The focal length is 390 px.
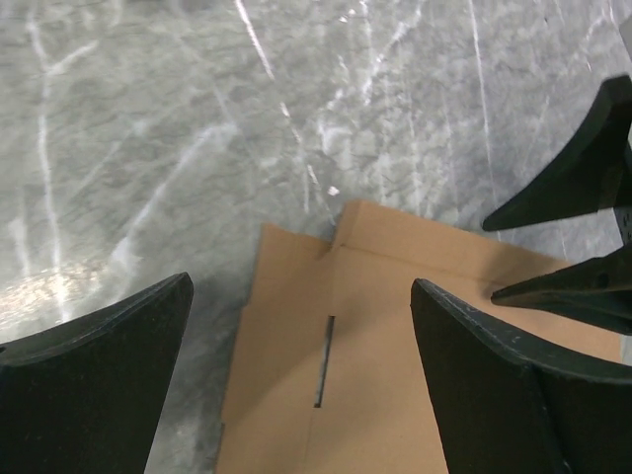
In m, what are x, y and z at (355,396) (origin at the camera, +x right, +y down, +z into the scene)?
(0.024, 0.091, 0.223)

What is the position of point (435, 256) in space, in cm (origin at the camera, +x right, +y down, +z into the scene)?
(7.8, 1.1, 24.8)

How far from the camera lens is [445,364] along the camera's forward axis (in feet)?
0.361

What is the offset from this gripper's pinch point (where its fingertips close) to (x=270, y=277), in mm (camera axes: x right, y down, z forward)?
(-18, 3, 62)

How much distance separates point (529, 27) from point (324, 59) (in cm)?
22.6

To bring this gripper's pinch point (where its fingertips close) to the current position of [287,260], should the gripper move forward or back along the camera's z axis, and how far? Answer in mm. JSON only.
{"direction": "forward", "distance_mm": 68}

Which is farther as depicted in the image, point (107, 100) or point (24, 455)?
point (107, 100)

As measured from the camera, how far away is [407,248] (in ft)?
0.789

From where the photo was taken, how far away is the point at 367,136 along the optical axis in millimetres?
253

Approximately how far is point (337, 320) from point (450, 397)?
0.122m

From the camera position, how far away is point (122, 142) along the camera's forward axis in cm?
19.1

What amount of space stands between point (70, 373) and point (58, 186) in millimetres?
131

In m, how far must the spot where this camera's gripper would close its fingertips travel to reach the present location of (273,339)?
0.070

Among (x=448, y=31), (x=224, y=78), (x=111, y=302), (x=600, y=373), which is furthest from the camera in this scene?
(x=448, y=31)

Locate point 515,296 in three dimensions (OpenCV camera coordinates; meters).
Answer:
(0.124, 0.035, 0.236)

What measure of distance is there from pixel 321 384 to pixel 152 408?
0.379ft

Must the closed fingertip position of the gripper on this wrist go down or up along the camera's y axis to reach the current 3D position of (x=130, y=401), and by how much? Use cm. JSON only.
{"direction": "down", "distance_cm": 2.6}

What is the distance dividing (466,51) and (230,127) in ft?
0.690

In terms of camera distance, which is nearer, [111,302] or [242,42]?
[111,302]

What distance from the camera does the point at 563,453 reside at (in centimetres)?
6.2

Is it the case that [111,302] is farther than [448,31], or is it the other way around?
[448,31]

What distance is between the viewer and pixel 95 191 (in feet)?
0.599

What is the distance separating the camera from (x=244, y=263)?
20.8cm

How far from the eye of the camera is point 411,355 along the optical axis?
24.1 cm

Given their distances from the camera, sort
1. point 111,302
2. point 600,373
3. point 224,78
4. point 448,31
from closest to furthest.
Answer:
point 600,373 → point 111,302 → point 224,78 → point 448,31

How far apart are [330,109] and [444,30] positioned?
0.440 feet

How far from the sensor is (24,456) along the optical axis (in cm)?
6.9
